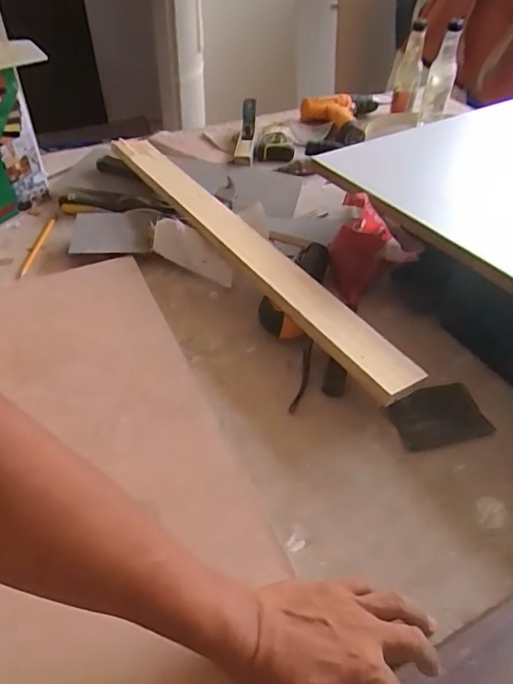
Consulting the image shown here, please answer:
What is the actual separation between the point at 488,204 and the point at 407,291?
4.373 ft

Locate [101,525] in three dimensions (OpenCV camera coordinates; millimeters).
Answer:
(-89, 106, 282)

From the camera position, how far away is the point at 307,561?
457 mm

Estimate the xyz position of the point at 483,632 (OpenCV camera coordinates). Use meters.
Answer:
(0.503, 0.642, 1.085)

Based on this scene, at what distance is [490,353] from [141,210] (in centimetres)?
57.2

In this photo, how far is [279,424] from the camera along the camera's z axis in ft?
1.839

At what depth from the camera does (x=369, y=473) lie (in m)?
0.518

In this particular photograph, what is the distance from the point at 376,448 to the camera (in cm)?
53.9

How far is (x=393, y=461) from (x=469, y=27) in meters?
1.825

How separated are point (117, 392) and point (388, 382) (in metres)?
0.303

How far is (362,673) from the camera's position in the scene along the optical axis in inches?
13.36

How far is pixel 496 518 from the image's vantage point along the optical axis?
491mm

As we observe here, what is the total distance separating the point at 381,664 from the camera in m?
0.350

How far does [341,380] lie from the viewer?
23.13 inches

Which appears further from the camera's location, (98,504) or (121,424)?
(121,424)

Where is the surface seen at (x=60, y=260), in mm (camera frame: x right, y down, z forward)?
(-310, -129, 776)

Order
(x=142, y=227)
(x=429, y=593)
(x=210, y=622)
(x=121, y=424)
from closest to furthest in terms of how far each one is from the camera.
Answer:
(x=210, y=622)
(x=429, y=593)
(x=121, y=424)
(x=142, y=227)

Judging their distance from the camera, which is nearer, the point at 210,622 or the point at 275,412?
the point at 210,622

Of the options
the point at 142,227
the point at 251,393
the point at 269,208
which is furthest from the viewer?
the point at 269,208

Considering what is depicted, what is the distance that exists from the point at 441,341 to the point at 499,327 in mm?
74

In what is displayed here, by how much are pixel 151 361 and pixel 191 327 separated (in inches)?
4.05

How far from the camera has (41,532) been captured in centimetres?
26.5
